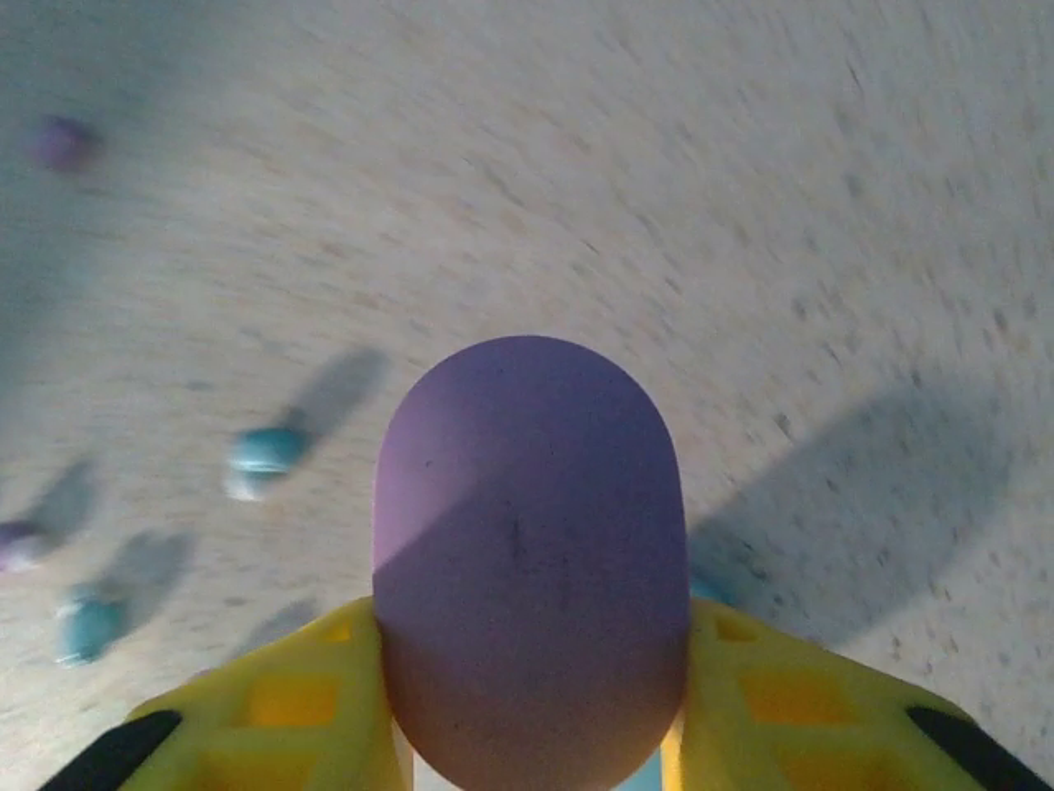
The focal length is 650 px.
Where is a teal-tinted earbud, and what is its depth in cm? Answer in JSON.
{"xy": [265, 454], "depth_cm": 20.0}
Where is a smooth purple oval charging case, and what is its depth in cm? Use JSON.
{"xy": [527, 544], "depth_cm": 7.8}
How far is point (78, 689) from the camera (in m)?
0.23
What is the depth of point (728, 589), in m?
0.17
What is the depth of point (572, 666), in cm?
7.6
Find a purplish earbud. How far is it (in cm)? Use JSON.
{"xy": [66, 142], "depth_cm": 24.3}
